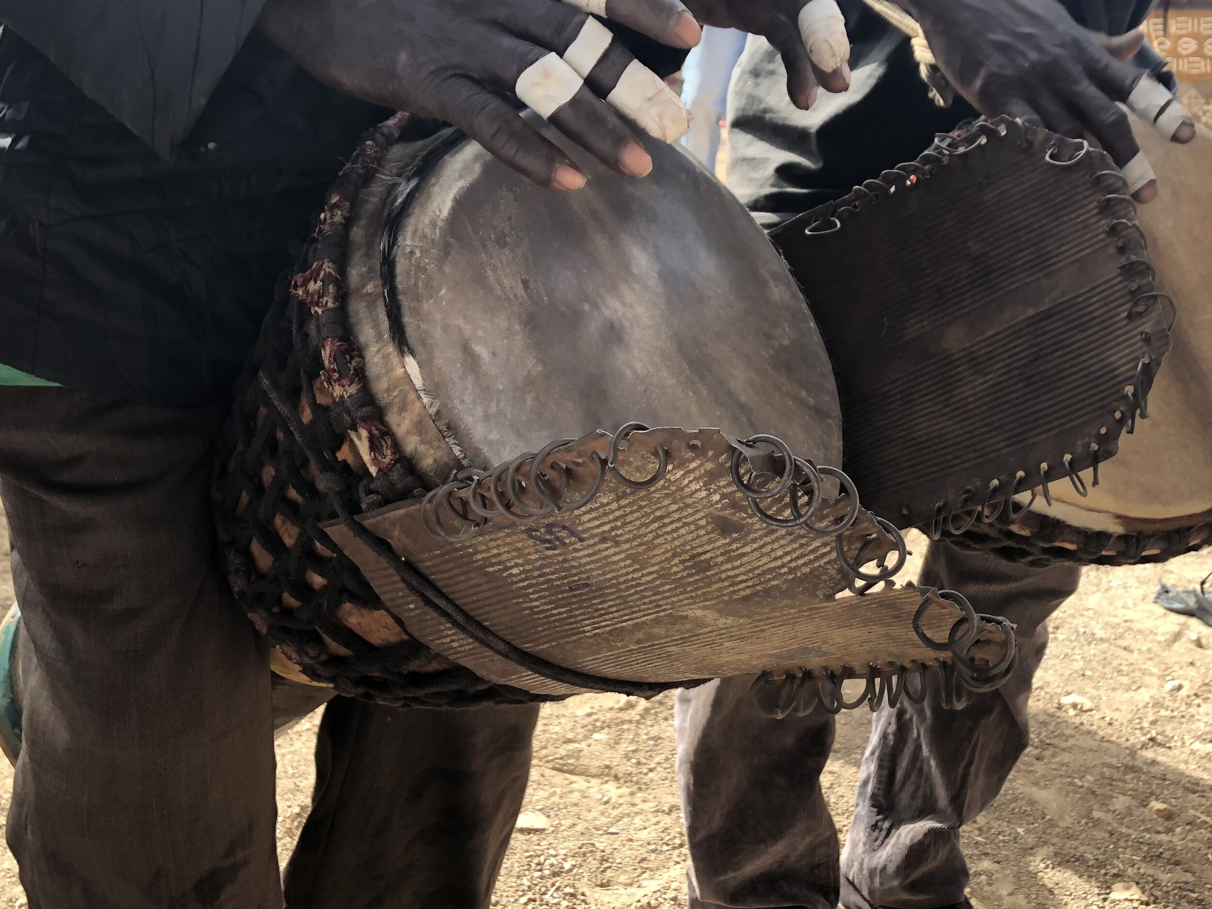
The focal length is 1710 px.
* **spatial distance the metal jingle ring located at (793, 505) to the drum head located at (599, 308):** 0.29 meters
* **farthest of the metal jingle ring located at (793, 505) and the drum head located at (599, 308):** The drum head
